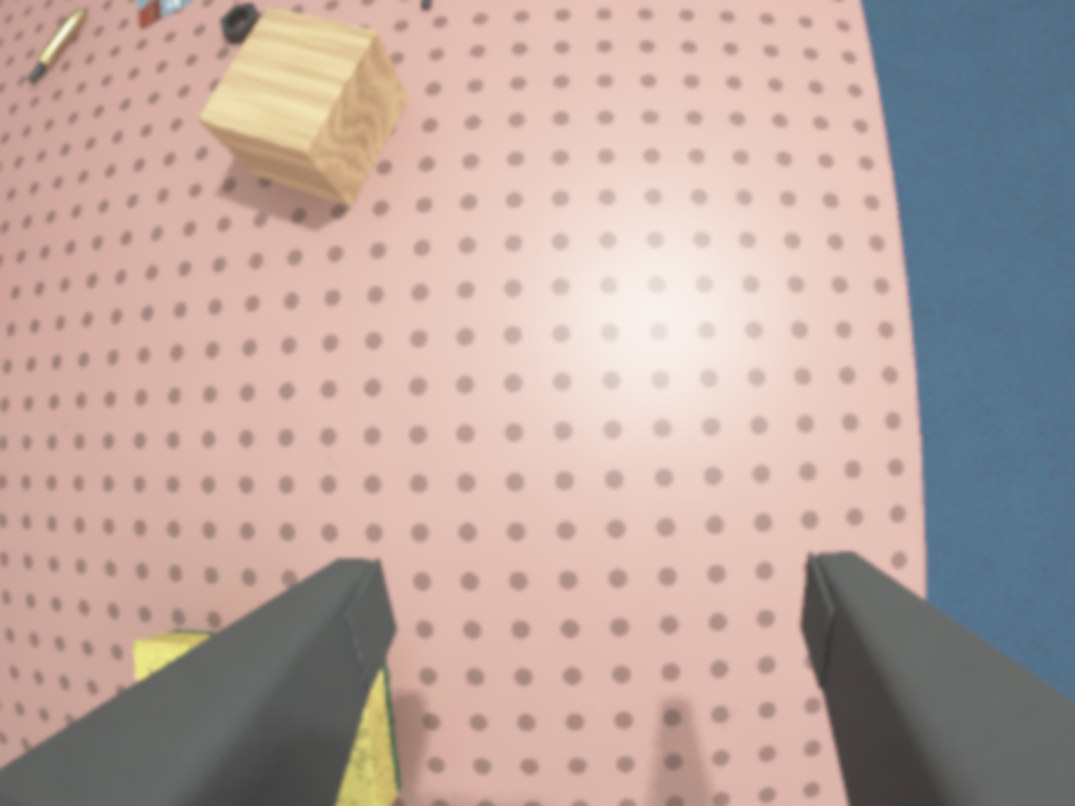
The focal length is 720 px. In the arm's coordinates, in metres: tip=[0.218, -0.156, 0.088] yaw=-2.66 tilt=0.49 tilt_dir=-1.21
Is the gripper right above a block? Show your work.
Block: at (308, 105)
Going straight down, the gripper lands at: (596, 539)
Gap right in the image ≈ -0.088 m
Gap up in the image ≈ 0.132 m
Image right, in the arm's axes = (cos(yaw), sin(yaw)) = (cos(-2.66), sin(-2.66)) = (-0.886, -0.463)
Image up, in the arm's axes = (-sin(yaw), cos(yaw)) = (0.463, -0.886)
Move = gap right * image right + gap up * image up = -0.088 * (-0.886, -0.463) + 0.132 * (0.463, -0.886) = (0.139, -0.076) m
New position = tip + move = (0.218, -0.156) + (0.139, -0.076) = (0.357, -0.232) m
Distance to move = sqrt(0.139^2 + (-0.076)^2) = 0.158 m
Lined up (within 0.02 m)? 0.158 >= 0.02, so no
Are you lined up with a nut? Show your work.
Nut: at (235, 17)
Going straight down, the gripper lands at: (596, 539)
Gap right in the image ≈ -0.152 m
Gap up in the image ≈ 0.208 m
Image right, in the arm's axes = (cos(yaw), sin(yaw)) = (cos(-2.66), sin(-2.66)) = (-0.886, -0.463)
Image up, in the arm's axes = (-sin(yaw), cos(yaw)) = (0.463, -0.886)
Move = gap right * image right + gap up * image up = -0.152 * (-0.886, -0.463) + 0.208 * (0.463, -0.886) = (0.231, -0.114) m
New position = tip + move = (0.218, -0.156) + (0.231, -0.114) = (0.449, -0.270) m
Distance to move = sqrt(0.231^2 + (-0.114)^2) = 0.258 m
Lined up (within 0.02 m)? 0.258 >= 0.02, so no
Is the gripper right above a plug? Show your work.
Plug: at (57, 43)
Going straight down, the gripper lands at: (596, 539)
Gap right in the image ≈ -0.256 m
Gap up in the image ≈ 0.218 m
Image right, in the arm's axes = (cos(yaw), sin(yaw)) = (cos(-2.66), sin(-2.66)) = (-0.886, -0.463)
Image up, in the arm's axes = (-sin(yaw), cos(yaw)) = (0.463, -0.886)
Move = gap right * image right + gap up * image up = -0.256 * (-0.886, -0.463) + 0.218 * (0.463, -0.886) = (0.328, -0.075) m
New position = tip + move = (0.218, -0.156) + (0.328, -0.075) = (0.546, -0.231) m
Distance to move = sqrt(0.328^2 + (-0.075)^2) = 0.336 m
Lined up (within 0.02 m)? 0.336 >= 0.02, so no
